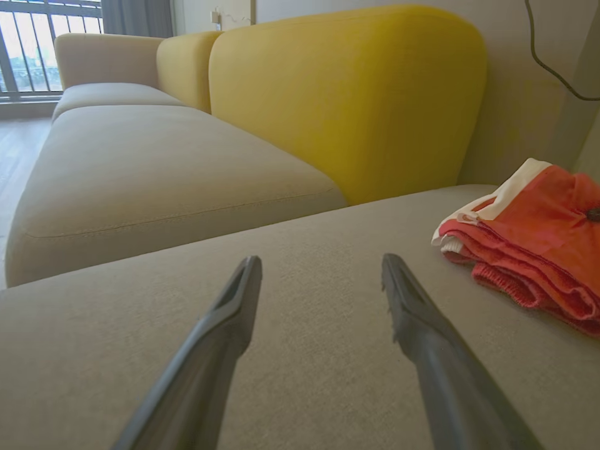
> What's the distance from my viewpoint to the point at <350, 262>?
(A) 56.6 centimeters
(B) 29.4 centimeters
(B)
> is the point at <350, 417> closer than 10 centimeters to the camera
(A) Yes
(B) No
(B)
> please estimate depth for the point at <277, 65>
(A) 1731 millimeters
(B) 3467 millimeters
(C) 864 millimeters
(C)
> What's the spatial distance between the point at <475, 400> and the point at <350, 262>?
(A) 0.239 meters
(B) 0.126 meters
(A)
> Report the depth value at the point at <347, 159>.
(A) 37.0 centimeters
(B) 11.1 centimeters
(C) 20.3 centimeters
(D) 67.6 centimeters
(D)
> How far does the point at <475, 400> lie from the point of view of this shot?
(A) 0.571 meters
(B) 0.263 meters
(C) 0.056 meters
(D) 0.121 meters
(C)
